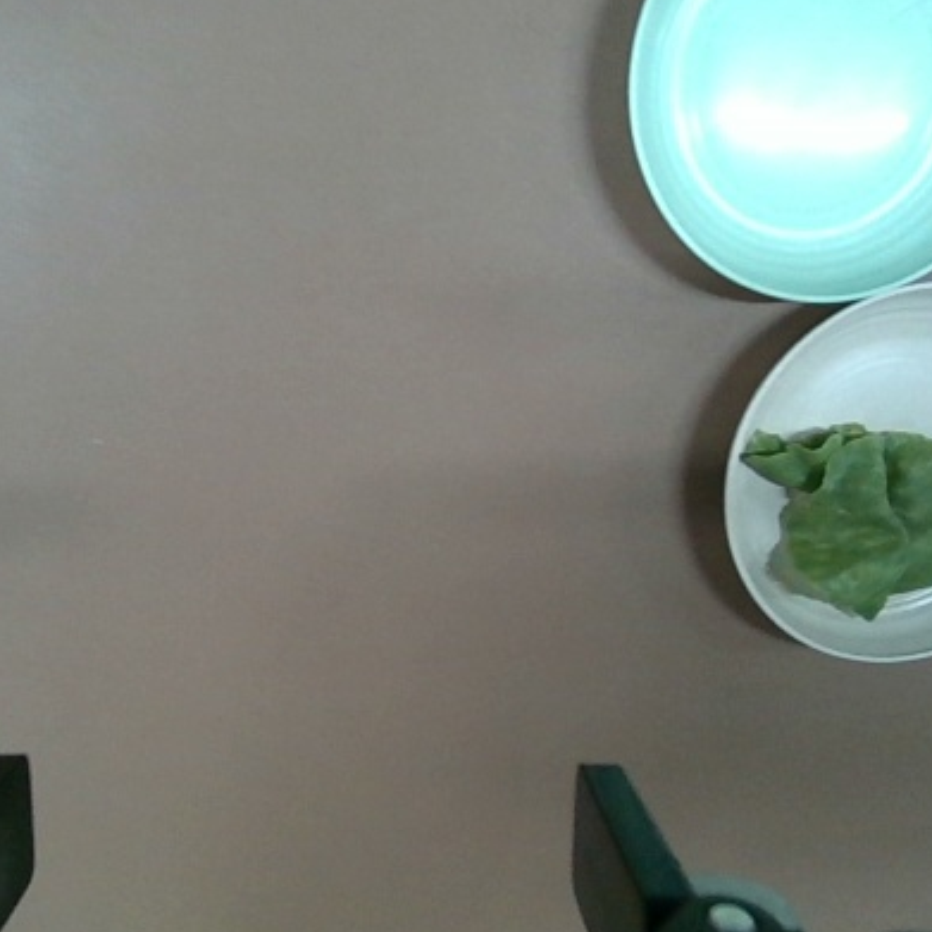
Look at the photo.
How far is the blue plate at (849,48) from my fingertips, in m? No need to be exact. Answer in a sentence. The blue plate at (849,48) lies roughly 0.43 meters from the fingertips.
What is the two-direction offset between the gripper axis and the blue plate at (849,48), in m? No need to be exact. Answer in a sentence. The sideways and vertical offset from the gripper's axis to the blue plate at (849,48) is 0.24 meters to the right and 0.23 meters up.
